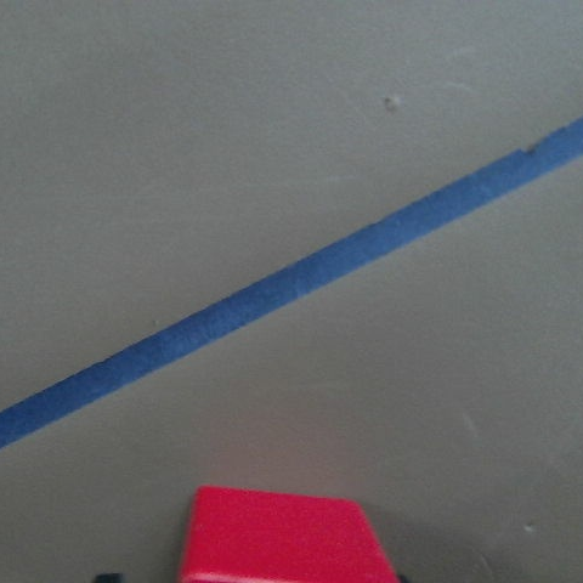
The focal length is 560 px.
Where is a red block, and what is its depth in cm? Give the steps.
Position in the image: (249, 537)
Edge pixels: (188, 534), (374, 534)
Size in pixels = 374 - 188 = 186 px
Physical size ~ 4.9 cm
Distance from the camera = focal length * physical size / size in pixels = 560 * 4.9 / 186 = 14.8 cm
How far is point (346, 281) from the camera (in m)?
0.163
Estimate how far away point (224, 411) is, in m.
0.166
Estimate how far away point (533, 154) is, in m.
0.160
